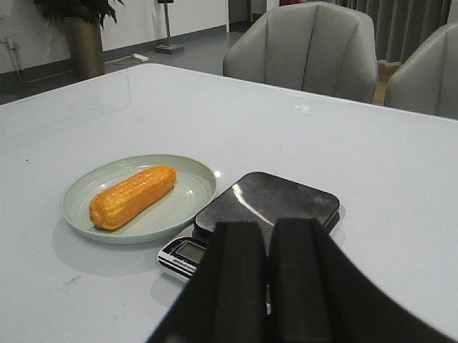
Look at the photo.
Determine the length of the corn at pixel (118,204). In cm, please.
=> 13 cm
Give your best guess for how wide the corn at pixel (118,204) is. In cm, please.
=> 4 cm
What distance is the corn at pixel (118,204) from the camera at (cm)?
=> 48 cm
